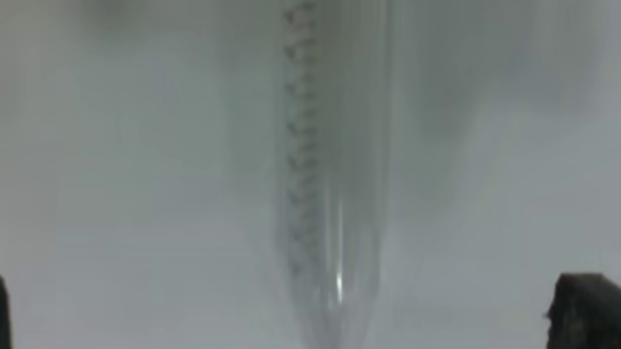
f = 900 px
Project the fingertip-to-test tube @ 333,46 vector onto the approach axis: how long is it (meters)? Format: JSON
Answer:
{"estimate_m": 0.049}
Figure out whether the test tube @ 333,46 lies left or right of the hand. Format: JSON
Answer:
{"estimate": "right"}
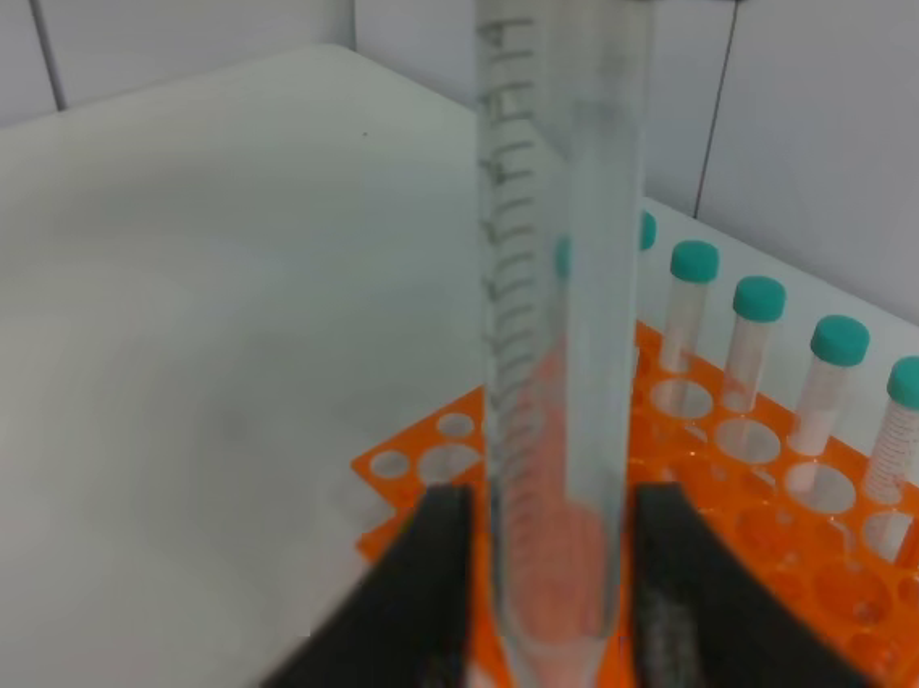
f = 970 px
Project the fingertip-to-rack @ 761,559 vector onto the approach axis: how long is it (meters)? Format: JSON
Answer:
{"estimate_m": 0.202}
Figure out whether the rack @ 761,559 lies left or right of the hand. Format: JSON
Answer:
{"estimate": "right"}
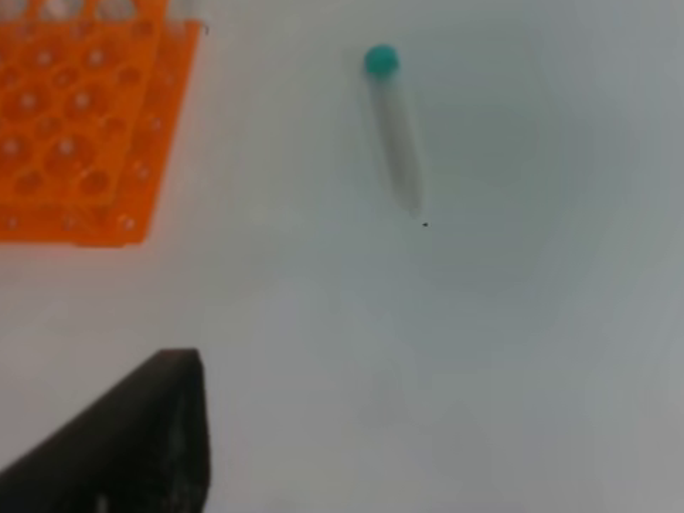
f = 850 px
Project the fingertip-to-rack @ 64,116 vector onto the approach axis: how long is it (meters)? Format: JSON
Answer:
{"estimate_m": 0.349}
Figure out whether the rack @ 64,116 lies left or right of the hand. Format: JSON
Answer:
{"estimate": "left"}
